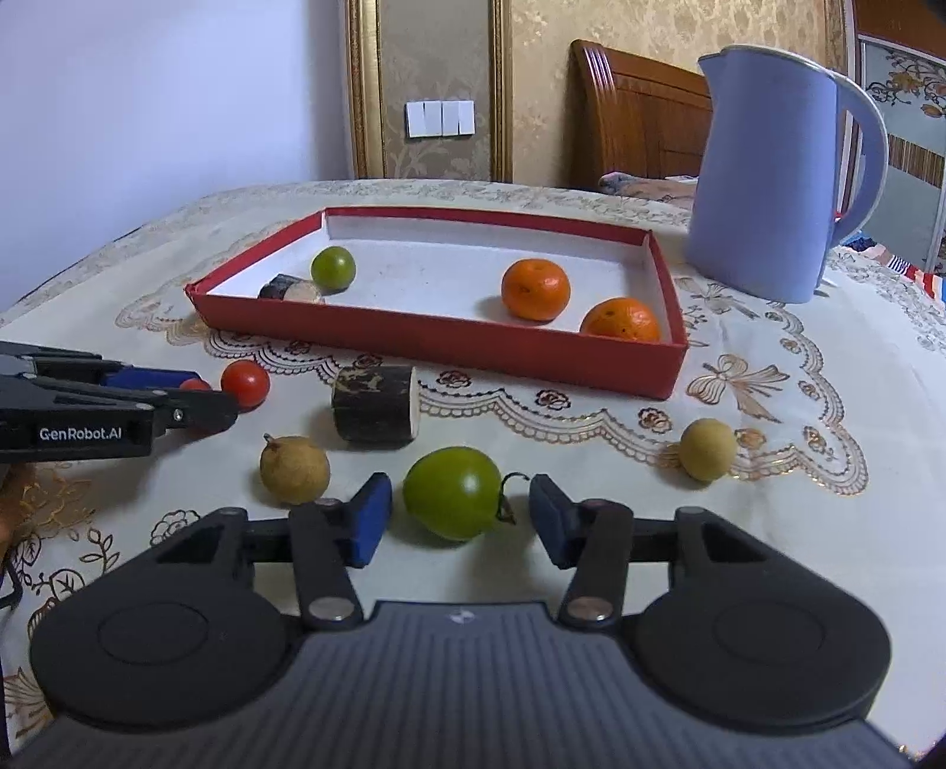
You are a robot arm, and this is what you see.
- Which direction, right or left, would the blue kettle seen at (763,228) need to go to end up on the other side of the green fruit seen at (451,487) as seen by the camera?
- left
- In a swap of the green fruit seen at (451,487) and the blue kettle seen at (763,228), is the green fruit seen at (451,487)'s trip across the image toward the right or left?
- right
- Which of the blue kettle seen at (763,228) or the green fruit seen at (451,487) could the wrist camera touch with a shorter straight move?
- the green fruit
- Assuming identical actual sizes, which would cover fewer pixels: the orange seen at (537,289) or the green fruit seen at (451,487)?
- the orange
